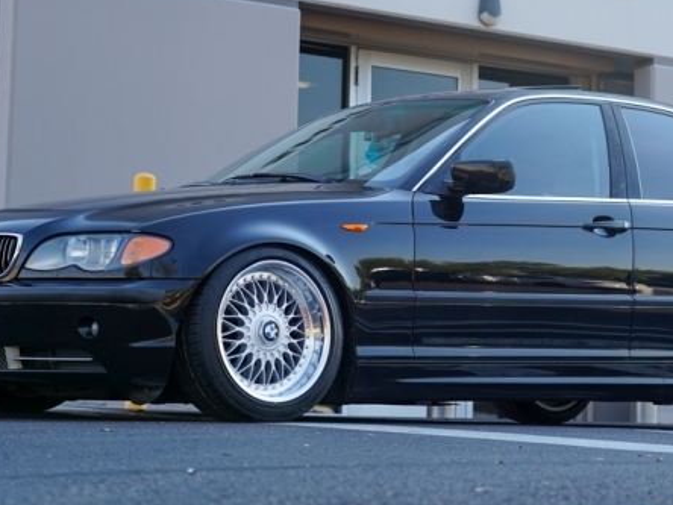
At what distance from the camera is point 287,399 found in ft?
36.5

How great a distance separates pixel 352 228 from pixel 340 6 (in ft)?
33.0

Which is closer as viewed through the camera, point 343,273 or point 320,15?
point 343,273

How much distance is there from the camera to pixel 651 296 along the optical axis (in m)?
13.0

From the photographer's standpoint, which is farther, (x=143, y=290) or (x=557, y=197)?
(x=557, y=197)

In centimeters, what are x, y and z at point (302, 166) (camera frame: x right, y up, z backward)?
(-15, 38, -1308)

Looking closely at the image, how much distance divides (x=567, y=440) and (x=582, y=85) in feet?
51.5

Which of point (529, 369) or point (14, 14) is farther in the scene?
point (14, 14)

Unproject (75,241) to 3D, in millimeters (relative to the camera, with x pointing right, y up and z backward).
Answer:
(-975, 40, -11118)

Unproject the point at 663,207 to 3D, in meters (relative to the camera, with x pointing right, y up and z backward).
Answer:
(1.48, 0.21, -13.40)

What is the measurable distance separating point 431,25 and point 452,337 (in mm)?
10765

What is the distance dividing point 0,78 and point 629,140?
6642 mm

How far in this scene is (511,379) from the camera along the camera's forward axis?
40.0 feet

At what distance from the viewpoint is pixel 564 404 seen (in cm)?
1579

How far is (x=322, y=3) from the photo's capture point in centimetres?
2128

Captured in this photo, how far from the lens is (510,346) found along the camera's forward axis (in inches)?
482

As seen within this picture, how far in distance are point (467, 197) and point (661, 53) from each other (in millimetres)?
12328

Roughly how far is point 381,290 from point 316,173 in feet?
4.15

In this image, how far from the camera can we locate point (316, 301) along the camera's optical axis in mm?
11315

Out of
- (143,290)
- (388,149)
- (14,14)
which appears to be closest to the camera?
(143,290)

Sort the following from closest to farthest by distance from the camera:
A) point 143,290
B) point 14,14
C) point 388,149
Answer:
point 143,290 → point 388,149 → point 14,14

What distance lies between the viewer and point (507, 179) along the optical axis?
12064mm

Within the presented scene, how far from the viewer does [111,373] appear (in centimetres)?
1088
